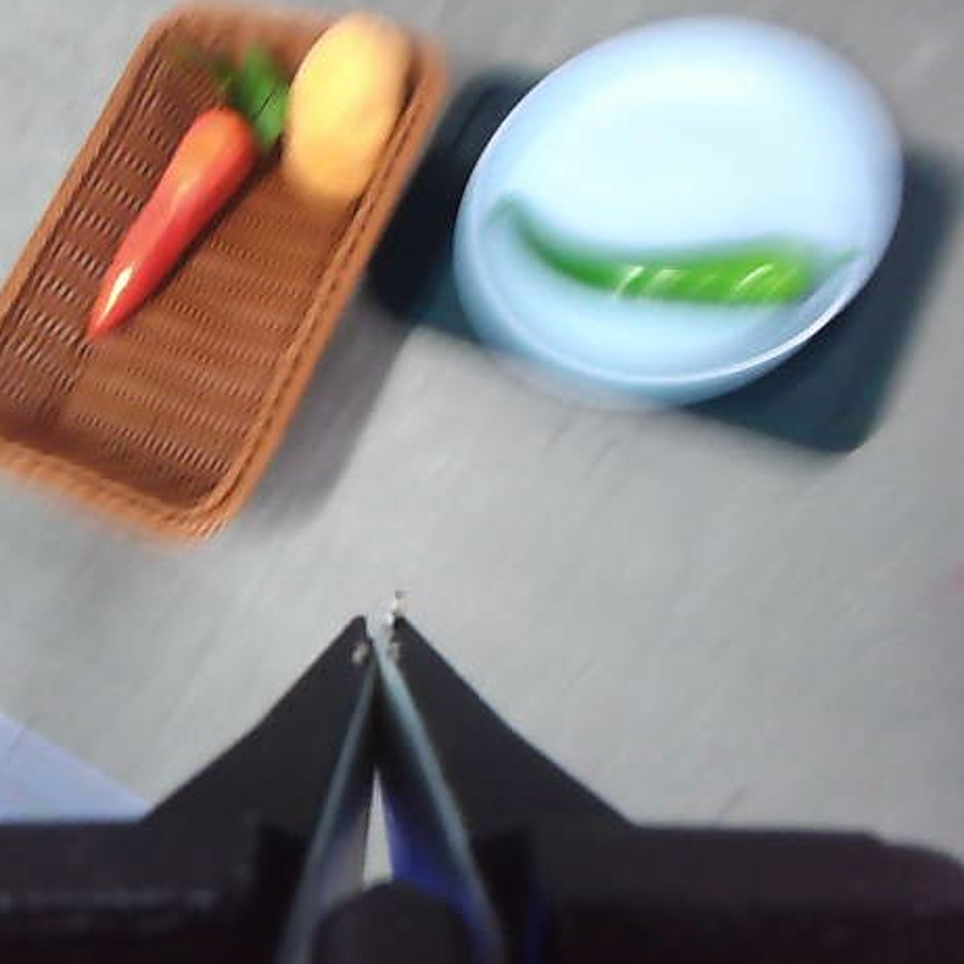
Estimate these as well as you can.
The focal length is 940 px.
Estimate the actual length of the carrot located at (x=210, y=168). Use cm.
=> Estimated 14.9 centimeters.
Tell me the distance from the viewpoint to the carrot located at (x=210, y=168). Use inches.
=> That's 20.7 inches.
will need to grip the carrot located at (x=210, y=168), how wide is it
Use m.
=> I'd estimate 0.031 meters.
